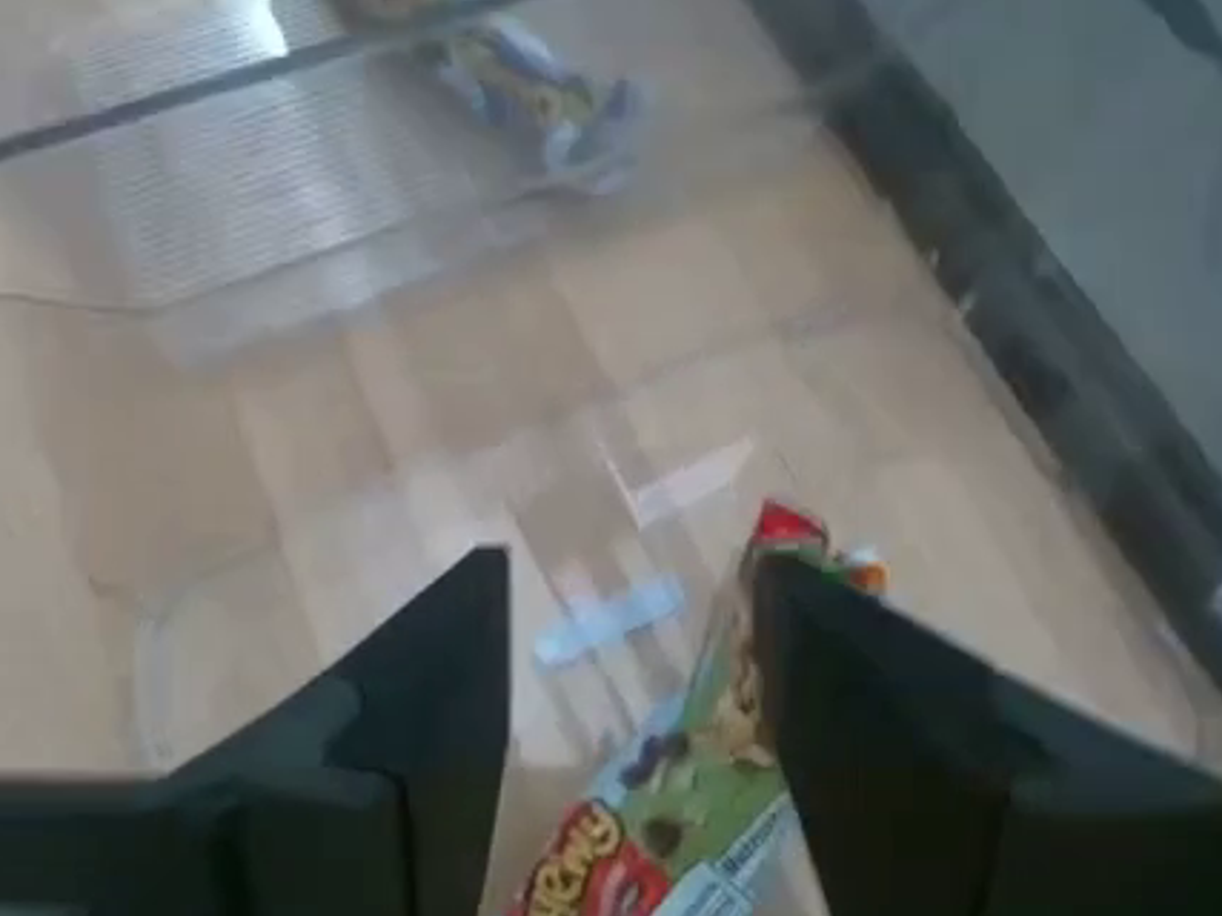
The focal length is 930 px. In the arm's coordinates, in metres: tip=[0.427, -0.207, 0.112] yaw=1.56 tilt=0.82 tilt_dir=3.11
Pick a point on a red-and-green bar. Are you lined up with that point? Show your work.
Red-and-green bar: at (676, 820)
Spot straight below the gripper: (580, 762)
Gap right in the image ≈ 0.017 m
Gap up in the image ≈ -0.014 m
Image right, in the arm's axes = (cos(yaw), sin(yaw)) = (cos(1.56), sin(1.56)) = (0.011, 1.000)
Image up, in the arm's axes = (-sin(yaw), cos(yaw)) = (-1.000, 0.011)
Move = gap right × image right + gap up × image up = 0.017 × (0.011, 1.000) + (-0.014) × (-1.000, 0.011) = (0.014, 0.017) m
Target = tip + move = (0.427, -0.207) + (0.014, 0.017) = (0.441, -0.190) m
Length of the move = √(0.014² + 0.017²) = 0.022 m
Lined up (within 0.02 m)? 0.022 ≥ 0.02, so no
